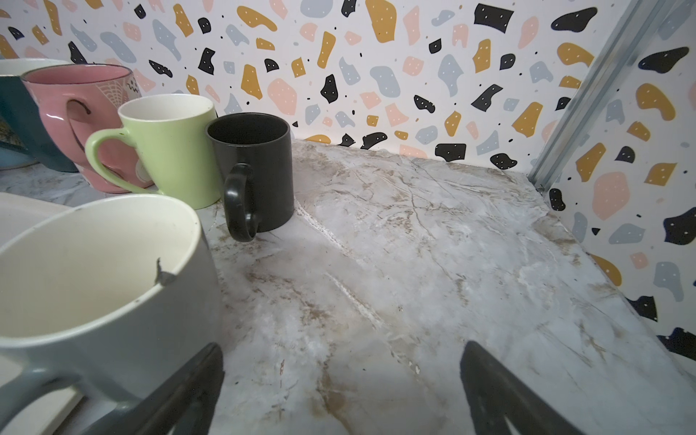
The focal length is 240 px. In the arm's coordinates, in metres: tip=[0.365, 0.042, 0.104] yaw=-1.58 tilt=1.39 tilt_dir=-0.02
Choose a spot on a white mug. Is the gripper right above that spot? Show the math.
White mug: pixel (100, 330)
Where the gripper would land: (328, 431)
Offset right in the picture ≈ -0.087 m
Offset up in the picture ≈ 0.002 m
Picture right, in the arm's axes = (cos(yaw), sin(yaw)) = (cos(-1.58), sin(-1.58)) = (-0.009, -1.000)
Picture up, in the arm's axes = (-sin(yaw), cos(yaw)) = (1.000, -0.009)
Move = offset right * picture right + offset up * picture up = -0.087 * (-0.009, -1.000) + 0.002 * (1.000, -0.009) = (0.003, 0.087) m
New position = tip + move = (0.365, 0.042) + (0.003, 0.087) = (0.368, 0.129) m
Length of the move = sqrt(0.003^2 + 0.087^2) = 0.087 m
Lined up (within 0.02 m)? 0.087 >= 0.02, so no
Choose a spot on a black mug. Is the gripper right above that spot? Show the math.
Black mug: pixel (250, 147)
Where the gripper would land: (328, 431)
Offset right in the picture ≈ -0.078 m
Offset up in the picture ≈ 0.157 m
Picture right, in the arm's axes = (cos(yaw), sin(yaw)) = (cos(-1.58), sin(-1.58)) = (-0.009, -1.000)
Picture up, in the arm's axes = (-sin(yaw), cos(yaw)) = (1.000, -0.009)
Move = offset right * picture right + offset up * picture up = -0.078 * (-0.009, -1.000) + 0.157 * (1.000, -0.009) = (0.158, 0.077) m
New position = tip + move = (0.365, 0.042) + (0.158, 0.077) = (0.523, 0.119) m
Length of the move = sqrt(0.158^2 + 0.077^2) = 0.176 m
Lined up (within 0.02 m)? 0.176 >= 0.02, so no
